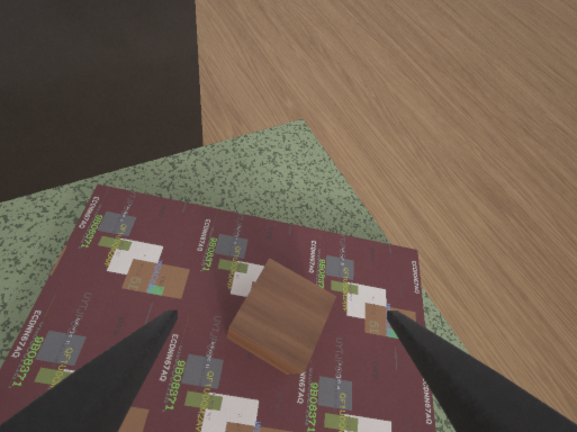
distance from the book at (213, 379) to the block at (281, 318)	59mm
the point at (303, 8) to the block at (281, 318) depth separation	1542mm
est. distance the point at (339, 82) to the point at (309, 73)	144mm
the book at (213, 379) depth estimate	169mm
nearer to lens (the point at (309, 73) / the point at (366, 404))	The point at (366, 404)
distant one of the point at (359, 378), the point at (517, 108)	The point at (517, 108)
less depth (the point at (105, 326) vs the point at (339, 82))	The point at (105, 326)
